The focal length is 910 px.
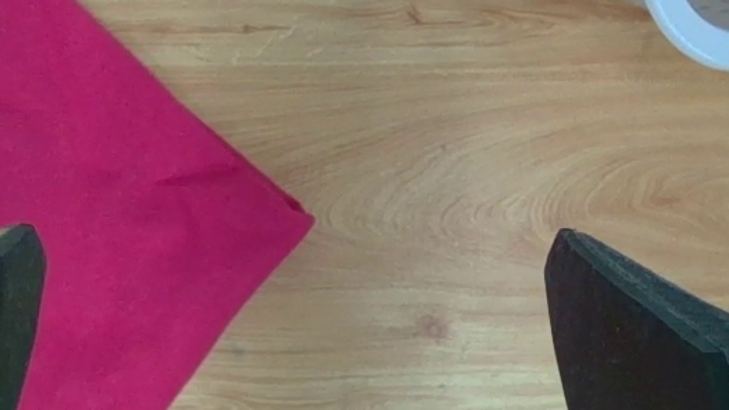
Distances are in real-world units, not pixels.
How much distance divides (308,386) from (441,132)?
130 mm

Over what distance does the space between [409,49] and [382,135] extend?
0.041m

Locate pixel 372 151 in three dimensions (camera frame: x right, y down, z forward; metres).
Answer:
(0.003, -0.025, 0.413)

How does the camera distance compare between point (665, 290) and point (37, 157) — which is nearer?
point (665, 290)

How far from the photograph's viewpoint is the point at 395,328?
42.1 cm

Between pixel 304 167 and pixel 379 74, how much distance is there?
5.4 centimetres

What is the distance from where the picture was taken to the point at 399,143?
0.415 metres

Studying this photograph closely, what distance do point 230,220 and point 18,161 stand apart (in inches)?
3.59

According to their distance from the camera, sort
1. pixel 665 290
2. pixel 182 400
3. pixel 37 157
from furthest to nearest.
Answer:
pixel 182 400 > pixel 37 157 > pixel 665 290

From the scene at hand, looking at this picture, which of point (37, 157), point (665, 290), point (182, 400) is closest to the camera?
point (665, 290)

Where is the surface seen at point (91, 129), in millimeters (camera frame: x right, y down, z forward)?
(-115, -32, 373)

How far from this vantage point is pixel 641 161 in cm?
44.0

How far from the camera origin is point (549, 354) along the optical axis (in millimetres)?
437

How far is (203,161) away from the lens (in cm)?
38.7

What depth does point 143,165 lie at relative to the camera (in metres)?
0.380

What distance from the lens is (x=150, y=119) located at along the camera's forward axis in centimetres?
38.0

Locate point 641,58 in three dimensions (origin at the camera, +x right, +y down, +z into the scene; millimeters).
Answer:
(130, -70, 437)

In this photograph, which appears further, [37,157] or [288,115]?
[288,115]

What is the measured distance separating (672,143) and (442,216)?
118 mm

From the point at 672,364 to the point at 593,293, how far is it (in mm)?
26

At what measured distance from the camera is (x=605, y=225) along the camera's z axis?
1.439ft

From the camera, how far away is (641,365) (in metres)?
0.112
